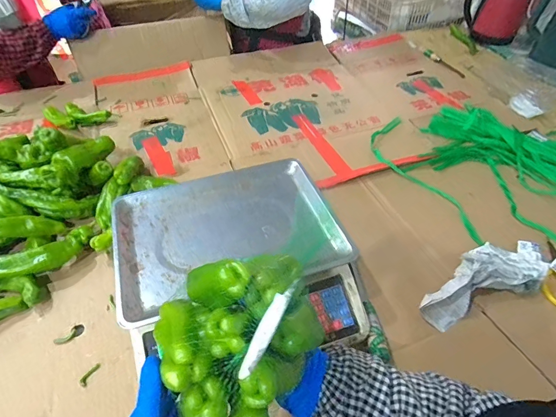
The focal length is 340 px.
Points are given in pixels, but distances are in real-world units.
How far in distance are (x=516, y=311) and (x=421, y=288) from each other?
0.482 ft

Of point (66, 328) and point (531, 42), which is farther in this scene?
point (531, 42)

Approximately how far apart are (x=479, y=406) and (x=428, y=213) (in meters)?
0.448

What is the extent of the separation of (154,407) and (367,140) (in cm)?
75.9

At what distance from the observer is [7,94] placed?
37.97 inches

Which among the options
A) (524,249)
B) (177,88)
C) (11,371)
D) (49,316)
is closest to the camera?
(11,371)

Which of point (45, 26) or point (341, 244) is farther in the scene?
point (45, 26)

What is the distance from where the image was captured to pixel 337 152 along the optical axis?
0.845 metres

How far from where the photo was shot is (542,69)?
1.042 metres

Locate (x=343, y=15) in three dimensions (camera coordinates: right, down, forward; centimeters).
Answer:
(30.4, -90.2, 162.1)

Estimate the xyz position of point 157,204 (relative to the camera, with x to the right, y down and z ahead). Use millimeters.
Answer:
(-206, -6, 576)

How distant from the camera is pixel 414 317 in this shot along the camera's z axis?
1.859 ft

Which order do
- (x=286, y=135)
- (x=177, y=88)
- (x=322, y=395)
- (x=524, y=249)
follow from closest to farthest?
(x=322, y=395)
(x=524, y=249)
(x=286, y=135)
(x=177, y=88)

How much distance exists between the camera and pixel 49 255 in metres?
0.563

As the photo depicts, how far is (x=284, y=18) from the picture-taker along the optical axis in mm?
1001

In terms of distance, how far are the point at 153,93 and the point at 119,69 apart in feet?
0.627

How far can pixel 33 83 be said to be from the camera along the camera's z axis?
103.6 cm

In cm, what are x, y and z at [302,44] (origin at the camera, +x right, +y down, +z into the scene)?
(8.3, -55.7, 117.2)

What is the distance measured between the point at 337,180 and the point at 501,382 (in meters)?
0.452

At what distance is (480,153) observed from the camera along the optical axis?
0.838 metres

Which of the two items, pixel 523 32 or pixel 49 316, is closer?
pixel 49 316

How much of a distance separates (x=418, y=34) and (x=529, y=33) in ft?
1.092

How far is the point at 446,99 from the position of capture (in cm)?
99.2
